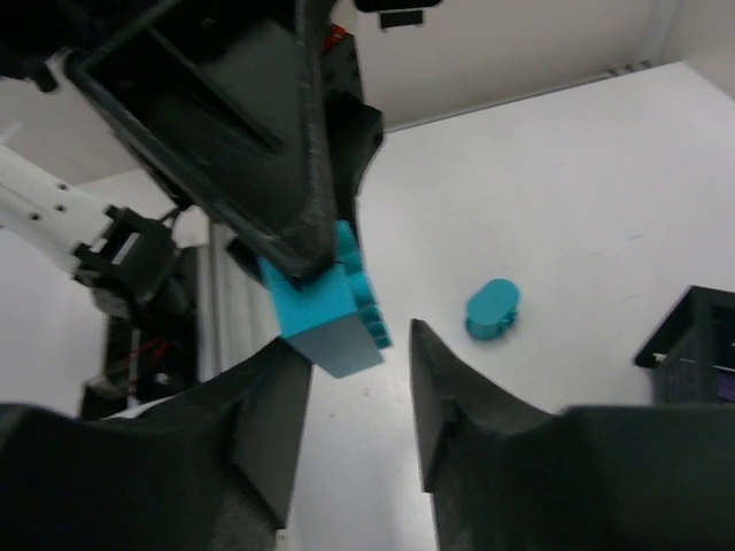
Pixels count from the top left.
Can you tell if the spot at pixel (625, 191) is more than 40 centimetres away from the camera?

yes

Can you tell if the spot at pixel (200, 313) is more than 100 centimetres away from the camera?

no

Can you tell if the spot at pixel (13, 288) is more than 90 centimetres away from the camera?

no

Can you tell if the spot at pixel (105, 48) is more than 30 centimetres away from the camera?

no

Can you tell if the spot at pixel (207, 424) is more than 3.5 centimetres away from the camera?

yes

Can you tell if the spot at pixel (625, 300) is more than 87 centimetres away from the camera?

no

